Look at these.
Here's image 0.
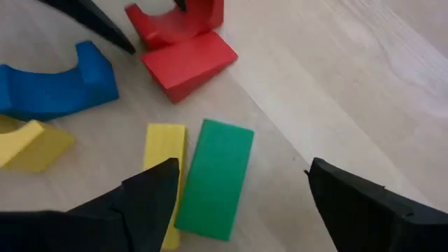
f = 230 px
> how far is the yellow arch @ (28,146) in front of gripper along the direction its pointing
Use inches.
Approximately 0.7 inches
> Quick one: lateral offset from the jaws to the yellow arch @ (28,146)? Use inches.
Left: 4.7 inches
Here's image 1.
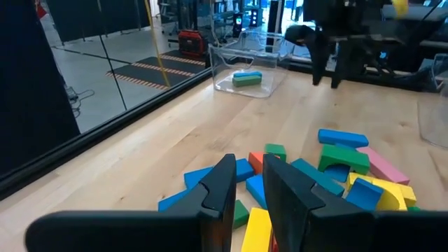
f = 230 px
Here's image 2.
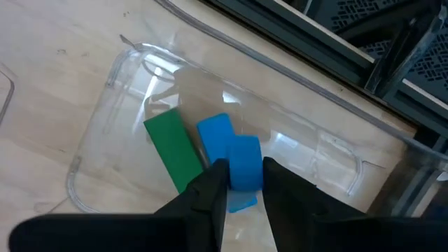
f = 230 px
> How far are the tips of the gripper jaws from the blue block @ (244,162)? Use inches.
Approximately 0.4 inches
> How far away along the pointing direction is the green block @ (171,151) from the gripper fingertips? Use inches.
Approximately 2.0 inches
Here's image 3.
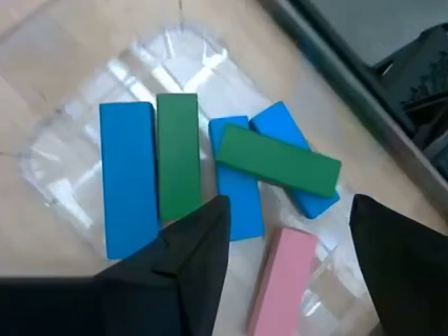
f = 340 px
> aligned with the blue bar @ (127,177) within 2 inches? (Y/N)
N
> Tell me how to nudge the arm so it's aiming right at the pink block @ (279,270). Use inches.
Left: 0.1 inches / down: 3.5 inches
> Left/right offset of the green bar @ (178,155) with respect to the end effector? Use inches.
Left: 2.4 inches
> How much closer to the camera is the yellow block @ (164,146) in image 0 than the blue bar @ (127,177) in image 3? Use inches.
2.2 inches
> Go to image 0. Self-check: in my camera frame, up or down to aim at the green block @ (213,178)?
Down
